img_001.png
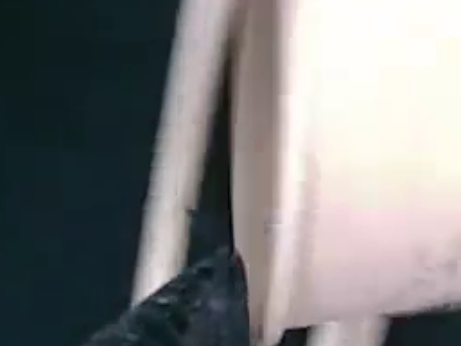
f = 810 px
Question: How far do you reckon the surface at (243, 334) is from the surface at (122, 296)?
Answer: Roughly 5.9 centimeters.

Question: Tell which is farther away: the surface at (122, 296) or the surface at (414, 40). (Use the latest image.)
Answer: The surface at (122, 296).

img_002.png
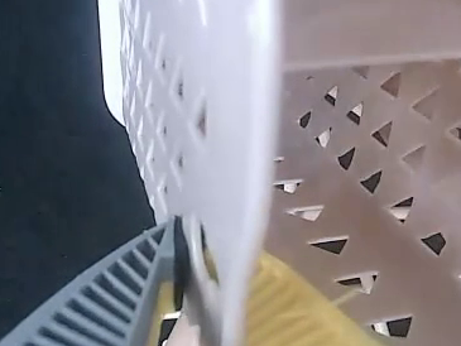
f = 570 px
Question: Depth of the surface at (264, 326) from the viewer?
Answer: Roughly 9.8 centimeters.

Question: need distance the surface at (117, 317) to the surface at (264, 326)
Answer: Roughly 2.7 centimeters.

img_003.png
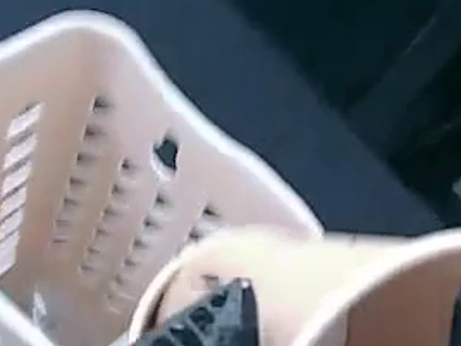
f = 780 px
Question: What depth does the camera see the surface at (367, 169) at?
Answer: Roughly 41.7 centimeters.

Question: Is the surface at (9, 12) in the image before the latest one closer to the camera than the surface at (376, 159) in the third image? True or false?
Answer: True.

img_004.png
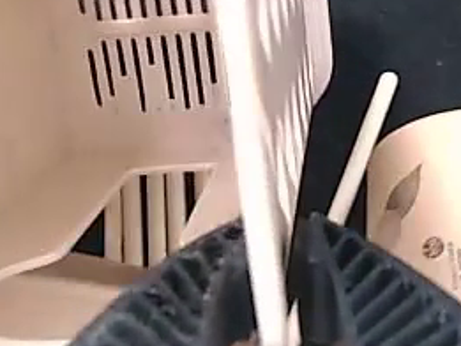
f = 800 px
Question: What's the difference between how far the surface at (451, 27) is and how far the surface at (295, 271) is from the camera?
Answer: Roughly 12.6 centimeters.

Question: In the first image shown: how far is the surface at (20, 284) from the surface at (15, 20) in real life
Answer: Roughly 5.8 centimeters.

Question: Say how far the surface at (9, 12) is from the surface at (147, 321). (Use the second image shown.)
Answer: Roughly 22.0 centimeters.

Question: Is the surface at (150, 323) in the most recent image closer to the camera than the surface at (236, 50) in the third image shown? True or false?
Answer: True.

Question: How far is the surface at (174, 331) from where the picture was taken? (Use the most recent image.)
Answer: Roughly 10.8 centimeters.

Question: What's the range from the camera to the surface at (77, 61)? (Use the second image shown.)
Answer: Roughly 28.1 centimeters.

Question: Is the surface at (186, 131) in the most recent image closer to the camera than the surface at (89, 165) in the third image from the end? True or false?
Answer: True.

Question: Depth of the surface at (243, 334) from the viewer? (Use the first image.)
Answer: Roughly 13.2 centimeters.

